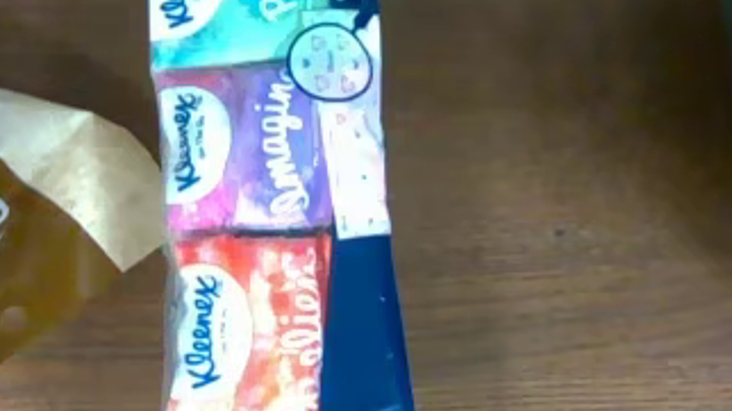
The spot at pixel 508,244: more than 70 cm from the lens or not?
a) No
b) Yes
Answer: a
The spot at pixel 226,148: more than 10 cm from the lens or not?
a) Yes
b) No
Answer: a
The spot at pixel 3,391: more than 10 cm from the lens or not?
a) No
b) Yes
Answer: b
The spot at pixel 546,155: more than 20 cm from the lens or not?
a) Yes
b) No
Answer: a
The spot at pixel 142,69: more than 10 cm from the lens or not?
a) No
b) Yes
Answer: b
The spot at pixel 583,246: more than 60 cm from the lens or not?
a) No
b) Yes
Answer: a
